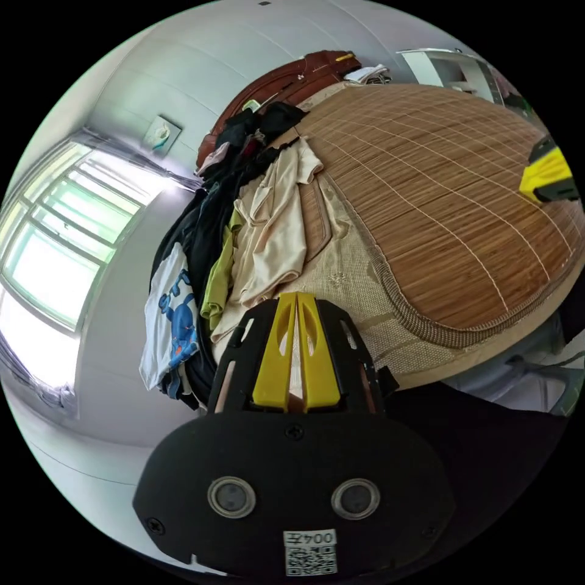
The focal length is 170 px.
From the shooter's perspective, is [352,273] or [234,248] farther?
[234,248]

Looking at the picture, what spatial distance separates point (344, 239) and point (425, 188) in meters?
0.22

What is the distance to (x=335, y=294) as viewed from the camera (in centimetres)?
30.0

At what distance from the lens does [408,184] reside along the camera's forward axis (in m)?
0.29

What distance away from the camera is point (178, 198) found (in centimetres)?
255.6

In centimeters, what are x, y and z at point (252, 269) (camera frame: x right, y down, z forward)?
(-13.9, -9.3, 53.2)

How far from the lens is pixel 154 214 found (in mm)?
2147

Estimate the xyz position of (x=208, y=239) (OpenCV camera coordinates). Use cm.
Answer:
(-39.2, -26.6, 68.0)

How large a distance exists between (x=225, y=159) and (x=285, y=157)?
1.30 meters

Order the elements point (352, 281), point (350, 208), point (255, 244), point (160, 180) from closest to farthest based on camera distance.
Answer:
point (352, 281) → point (350, 208) → point (255, 244) → point (160, 180)

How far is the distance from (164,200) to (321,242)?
11.847ft

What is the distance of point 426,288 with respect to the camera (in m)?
0.21

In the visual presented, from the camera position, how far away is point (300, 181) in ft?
1.93

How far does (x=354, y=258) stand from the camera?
312 mm

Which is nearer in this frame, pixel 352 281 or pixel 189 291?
pixel 352 281

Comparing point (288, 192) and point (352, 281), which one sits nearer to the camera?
point (352, 281)

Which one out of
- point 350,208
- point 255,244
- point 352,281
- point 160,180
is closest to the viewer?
point 352,281

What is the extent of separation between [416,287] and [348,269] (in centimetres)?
12.7

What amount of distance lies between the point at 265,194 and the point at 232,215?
17.5 centimetres

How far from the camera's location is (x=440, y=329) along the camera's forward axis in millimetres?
182

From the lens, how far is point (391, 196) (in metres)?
0.32

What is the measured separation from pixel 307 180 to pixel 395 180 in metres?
0.35

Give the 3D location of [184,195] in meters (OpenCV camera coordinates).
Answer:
(-2.244, -2.086, 2.658)
